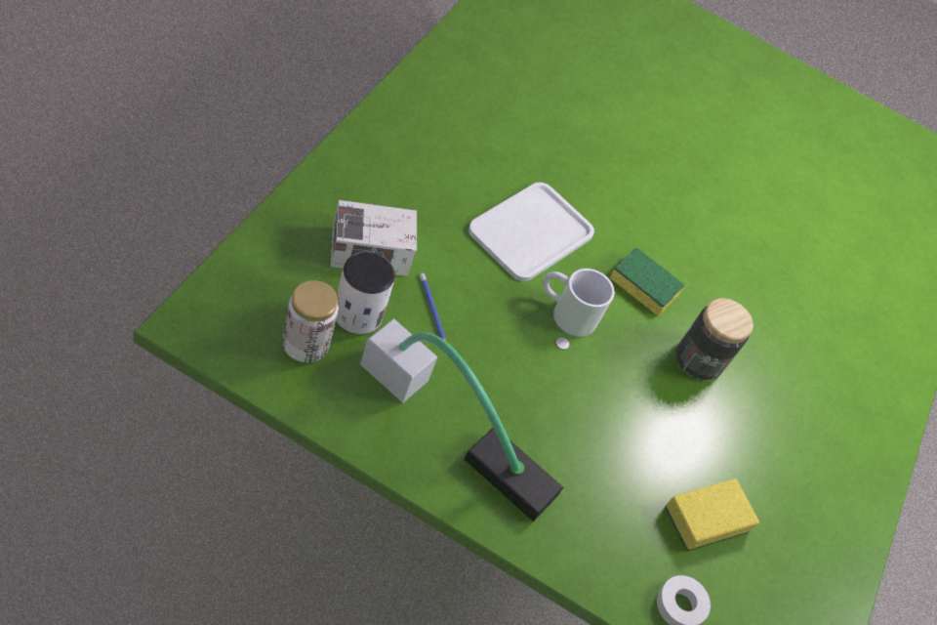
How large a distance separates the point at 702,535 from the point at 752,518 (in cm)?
8.7

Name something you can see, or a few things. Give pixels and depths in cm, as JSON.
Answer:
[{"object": "tray", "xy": [531, 230], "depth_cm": 180.2}, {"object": "box", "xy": [374, 233], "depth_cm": 163.7}]

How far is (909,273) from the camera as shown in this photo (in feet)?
6.44

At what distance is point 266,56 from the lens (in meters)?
2.88

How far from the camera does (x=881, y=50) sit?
3.57 meters

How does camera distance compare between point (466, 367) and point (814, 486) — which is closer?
point (466, 367)

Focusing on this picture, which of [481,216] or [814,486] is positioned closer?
[814,486]

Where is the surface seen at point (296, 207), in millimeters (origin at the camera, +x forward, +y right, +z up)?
(1717, -271, 165)

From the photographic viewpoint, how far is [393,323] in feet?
5.07

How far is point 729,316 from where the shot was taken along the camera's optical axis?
1.64m

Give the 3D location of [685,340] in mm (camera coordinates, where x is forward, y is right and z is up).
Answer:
(1688, 336, -43)

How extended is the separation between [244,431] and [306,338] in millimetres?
794

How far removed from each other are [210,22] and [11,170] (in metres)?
0.71

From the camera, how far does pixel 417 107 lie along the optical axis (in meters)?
1.91

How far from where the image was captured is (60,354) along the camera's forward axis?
87.93 inches

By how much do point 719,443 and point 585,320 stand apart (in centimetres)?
27.4

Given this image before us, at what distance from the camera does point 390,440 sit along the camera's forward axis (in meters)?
1.51
